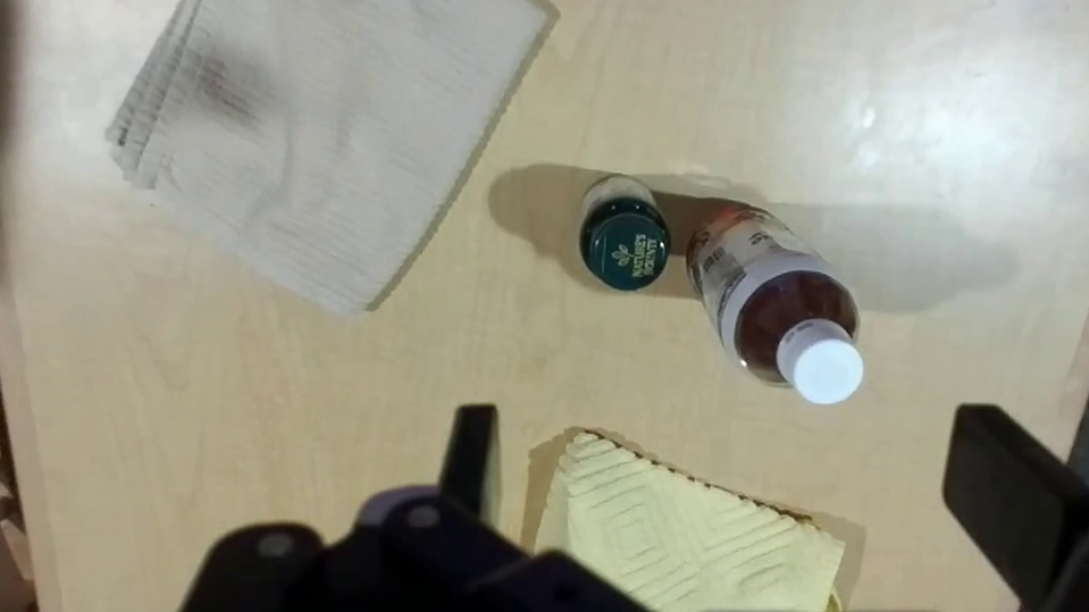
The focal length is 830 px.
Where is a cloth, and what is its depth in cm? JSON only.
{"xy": [333, 69], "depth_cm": 48.9}
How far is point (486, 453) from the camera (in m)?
0.136
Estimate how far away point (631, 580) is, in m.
0.601
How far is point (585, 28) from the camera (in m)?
0.489
